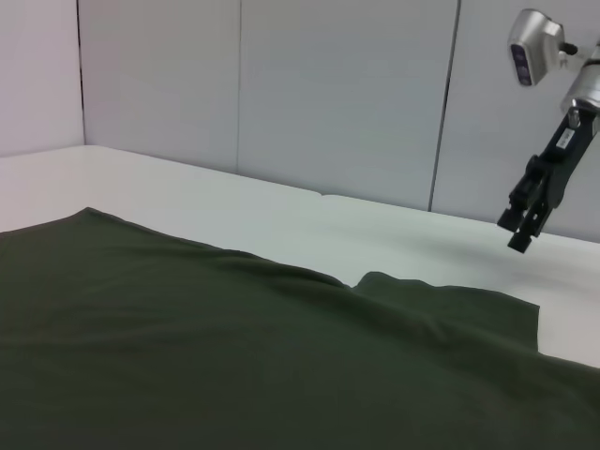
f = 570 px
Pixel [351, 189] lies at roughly 100.2cm from the camera.
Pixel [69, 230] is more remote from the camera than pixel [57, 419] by 35.9cm.
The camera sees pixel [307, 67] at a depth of 98.3cm.
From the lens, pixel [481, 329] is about 53.3cm away.
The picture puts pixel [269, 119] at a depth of 104.6cm.
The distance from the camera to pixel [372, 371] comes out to 46.1cm.
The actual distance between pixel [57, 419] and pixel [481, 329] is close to 36.4cm.
